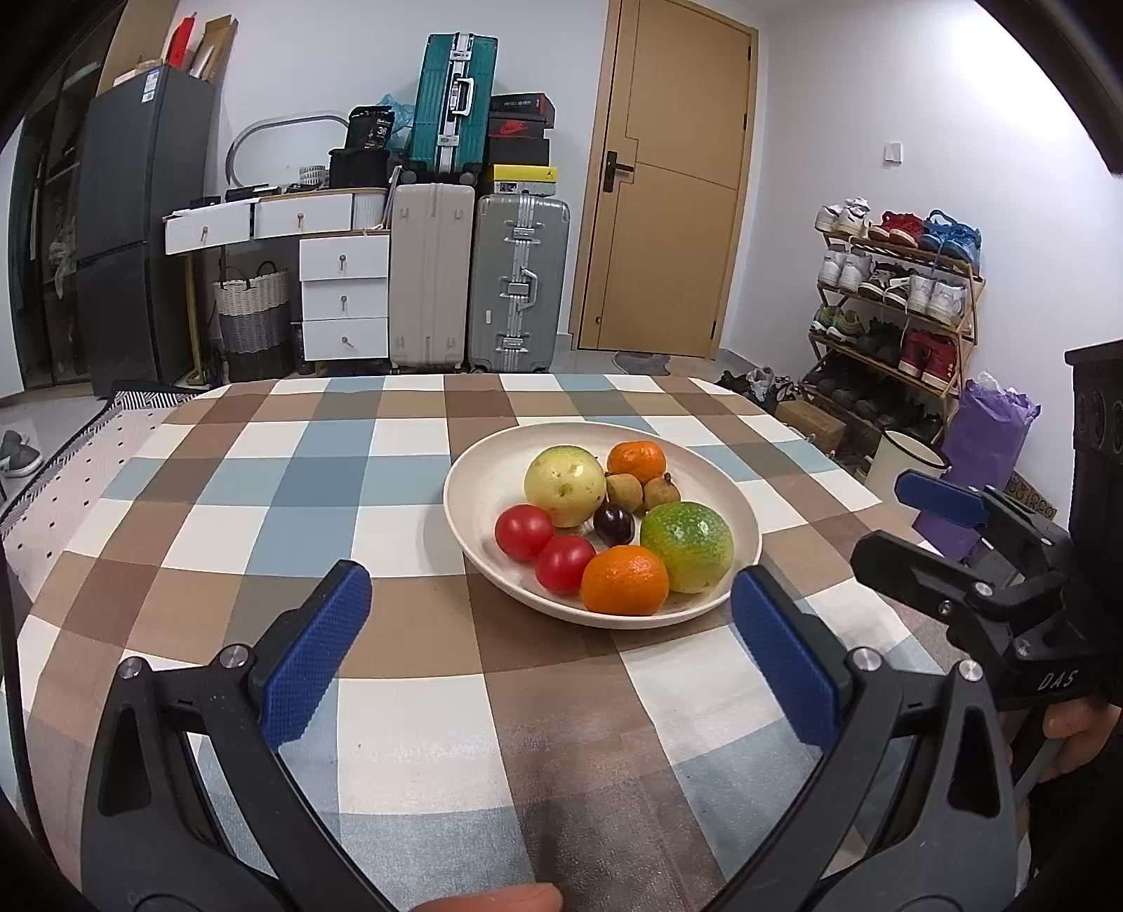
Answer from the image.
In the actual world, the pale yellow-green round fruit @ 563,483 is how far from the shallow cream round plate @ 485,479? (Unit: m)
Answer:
0.07 m
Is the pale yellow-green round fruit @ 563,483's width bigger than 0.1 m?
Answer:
no
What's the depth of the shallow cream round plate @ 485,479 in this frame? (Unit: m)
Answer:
0.29 m
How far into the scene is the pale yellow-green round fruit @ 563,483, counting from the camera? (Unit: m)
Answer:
0.24 m
